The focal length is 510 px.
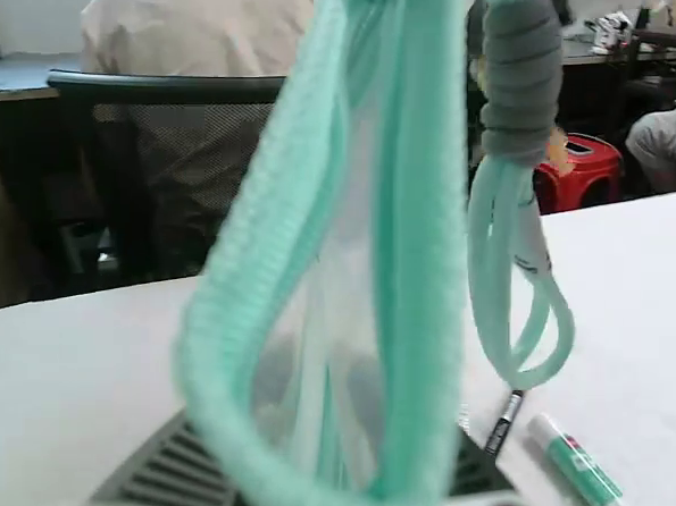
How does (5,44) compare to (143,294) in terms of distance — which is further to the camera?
(5,44)

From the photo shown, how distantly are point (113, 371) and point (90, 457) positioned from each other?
8.6 cm

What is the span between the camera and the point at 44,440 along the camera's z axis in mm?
362

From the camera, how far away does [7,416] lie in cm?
38.3

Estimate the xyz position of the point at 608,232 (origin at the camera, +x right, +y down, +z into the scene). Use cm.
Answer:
(31.0, -2.4, 59.5)

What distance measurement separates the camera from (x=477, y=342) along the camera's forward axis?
44.0cm

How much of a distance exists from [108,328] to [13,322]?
10.0 centimetres

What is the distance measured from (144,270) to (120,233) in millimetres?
70

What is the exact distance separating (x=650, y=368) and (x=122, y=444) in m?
0.399

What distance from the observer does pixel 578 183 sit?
1386mm

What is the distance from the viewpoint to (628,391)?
0.383m

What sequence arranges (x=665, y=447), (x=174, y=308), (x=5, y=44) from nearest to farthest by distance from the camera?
(x=665, y=447), (x=174, y=308), (x=5, y=44)

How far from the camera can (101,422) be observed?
37.5 centimetres

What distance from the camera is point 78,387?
40.7cm

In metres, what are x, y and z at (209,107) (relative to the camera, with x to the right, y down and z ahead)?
(-0.148, -0.169, 0.594)

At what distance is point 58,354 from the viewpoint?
1.454 ft

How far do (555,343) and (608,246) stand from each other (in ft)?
0.635

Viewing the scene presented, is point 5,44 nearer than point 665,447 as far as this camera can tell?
No

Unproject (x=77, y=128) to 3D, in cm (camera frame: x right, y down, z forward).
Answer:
(-29.7, -14.2, 58.6)

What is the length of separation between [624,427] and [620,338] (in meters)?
0.101

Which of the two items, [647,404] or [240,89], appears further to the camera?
[240,89]

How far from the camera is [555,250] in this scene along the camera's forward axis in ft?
1.857

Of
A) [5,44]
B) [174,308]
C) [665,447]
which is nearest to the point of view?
[665,447]
